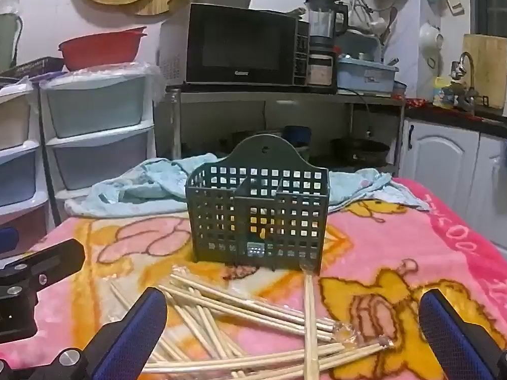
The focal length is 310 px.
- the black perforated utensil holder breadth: 17.6 cm
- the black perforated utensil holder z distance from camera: 36.9 cm
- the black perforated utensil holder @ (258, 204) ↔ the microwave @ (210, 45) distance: 69.5 cm
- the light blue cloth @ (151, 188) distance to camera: 58.2 cm
